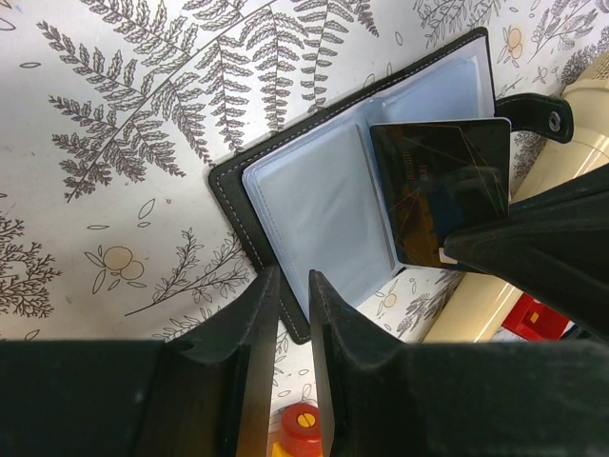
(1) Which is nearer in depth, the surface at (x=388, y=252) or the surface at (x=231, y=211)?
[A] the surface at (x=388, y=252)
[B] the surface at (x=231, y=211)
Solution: B
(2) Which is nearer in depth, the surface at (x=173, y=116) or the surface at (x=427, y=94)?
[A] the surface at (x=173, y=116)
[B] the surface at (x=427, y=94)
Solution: A
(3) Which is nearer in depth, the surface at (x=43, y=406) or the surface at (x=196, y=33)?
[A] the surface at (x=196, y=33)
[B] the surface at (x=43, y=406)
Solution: B
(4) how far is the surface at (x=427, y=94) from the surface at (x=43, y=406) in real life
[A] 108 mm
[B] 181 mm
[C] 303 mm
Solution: B
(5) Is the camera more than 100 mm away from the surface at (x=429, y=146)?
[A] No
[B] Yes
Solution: B
